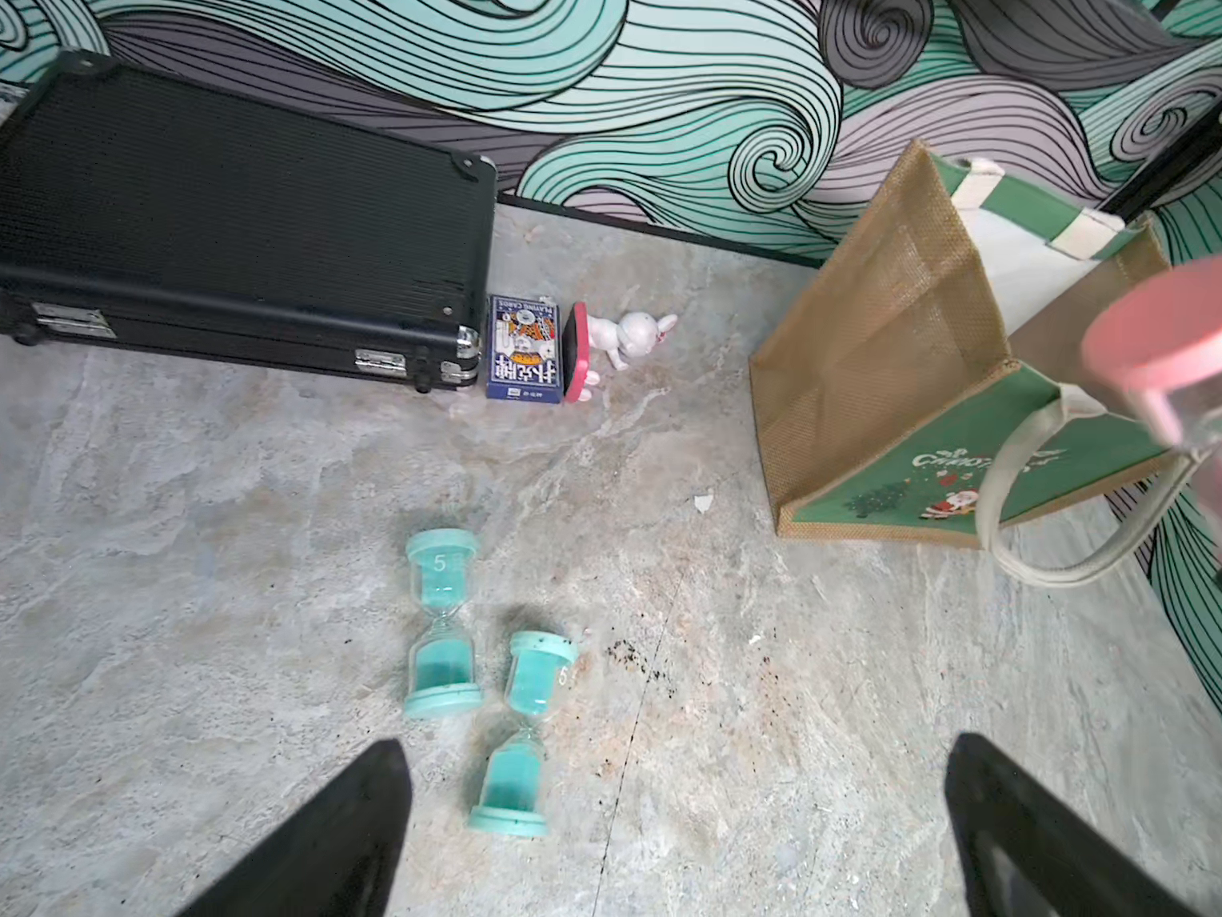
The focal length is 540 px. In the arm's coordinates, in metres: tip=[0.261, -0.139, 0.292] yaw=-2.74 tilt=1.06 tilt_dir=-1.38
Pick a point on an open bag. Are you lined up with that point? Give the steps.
Open bag: pixel (867, 358)
Where the gripper would land if lowered vertically: (516, 790)
Error right in the image: about 0.199 m
Error up in the image: about 0.250 m
Image right, in the arm's axes = (cos(yaw), sin(yaw)) = (cos(-2.74), sin(-2.74)) = (-0.920, -0.391)
Image up, in the arm's axes = (-sin(yaw), cos(yaw)) = (0.391, -0.920)
Move = error right * image right + error up * image up = 0.199 * (-0.920, -0.391) + 0.250 * (0.391, -0.920) = (-0.085, -0.308) m
Goal = tip + move = (0.261, -0.139) + (-0.085, -0.308) = (0.176, -0.447) m
Length of the move = sqrt((-0.085)^2 + (-0.308)^2) = 0.320 m
Lined up (within 0.02 m)? 0.320 >= 0.02, so no
